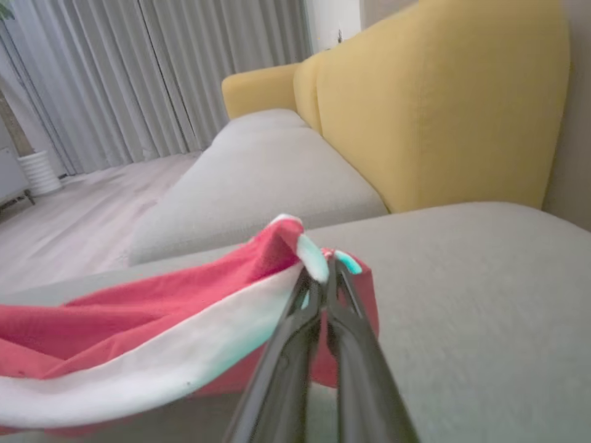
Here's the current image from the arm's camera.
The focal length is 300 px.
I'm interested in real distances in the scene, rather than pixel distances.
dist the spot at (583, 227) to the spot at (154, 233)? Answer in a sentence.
I'd say 854 mm.

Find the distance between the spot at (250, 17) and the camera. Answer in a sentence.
The spot at (250, 17) sits about 3258 mm away.

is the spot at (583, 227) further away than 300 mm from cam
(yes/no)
Yes

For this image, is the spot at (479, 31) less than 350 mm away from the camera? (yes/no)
No

